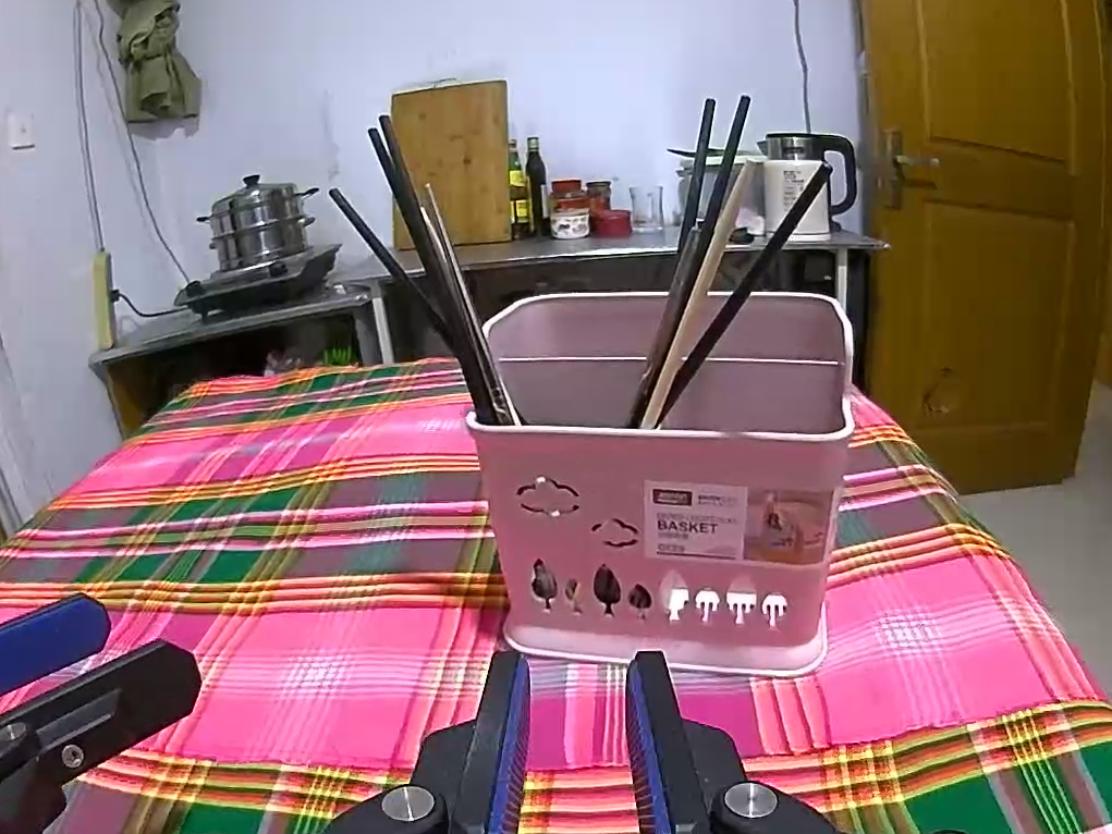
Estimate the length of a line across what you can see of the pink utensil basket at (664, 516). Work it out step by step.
Physical size ~ 13.6 cm
Edges: (483, 484), (840, 484)
Size in pixels = 840 - 483 = 357 px
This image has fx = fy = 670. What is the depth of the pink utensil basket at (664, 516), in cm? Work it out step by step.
Depth = focal length * physical size / size in pixels = 670 * 13.6 / 357 = 25.5 cm
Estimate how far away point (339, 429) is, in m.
0.552
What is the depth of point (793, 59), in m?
1.444
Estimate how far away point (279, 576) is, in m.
0.369
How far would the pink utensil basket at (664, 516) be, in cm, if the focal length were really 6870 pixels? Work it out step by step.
Depth = focal length * physical size / size in pixels = 6870 * 13.6 / 357 = 261.7 cm
